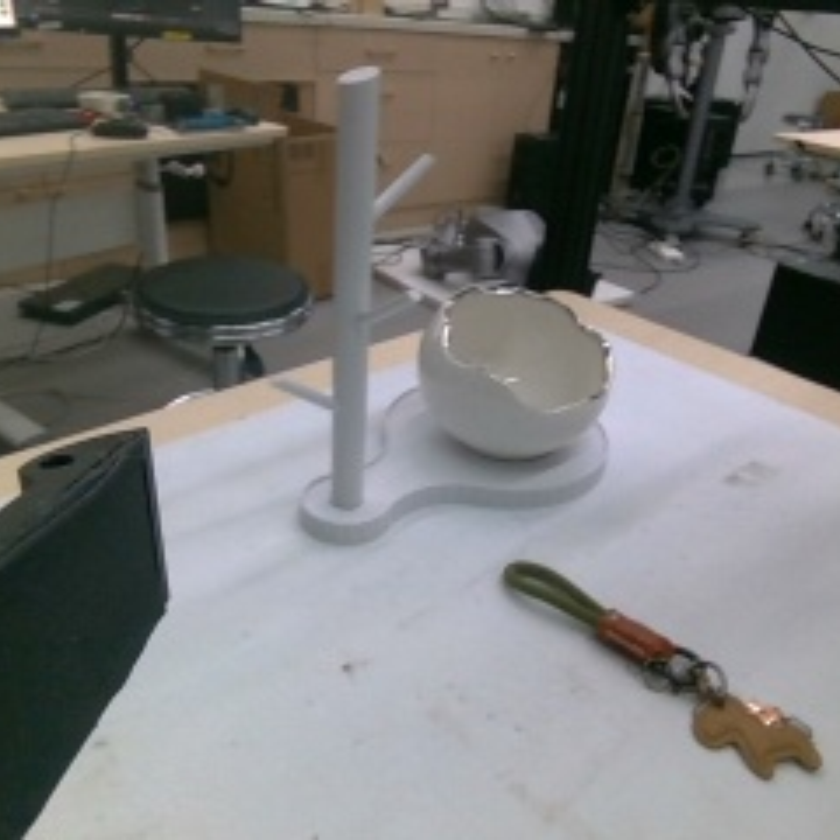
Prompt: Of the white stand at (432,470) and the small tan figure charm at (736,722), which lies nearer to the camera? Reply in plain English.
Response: The nearer to the camera, of the white stand at (432,470) and the small tan figure charm at (736,722), is the small tan figure charm.

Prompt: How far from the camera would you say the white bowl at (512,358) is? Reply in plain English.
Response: The white bowl at (512,358) appears at a camera distance of 56.1 centimeters.

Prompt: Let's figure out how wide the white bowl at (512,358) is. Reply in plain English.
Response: The breadth of the white bowl at (512,358) is about 13.3 centimeters.

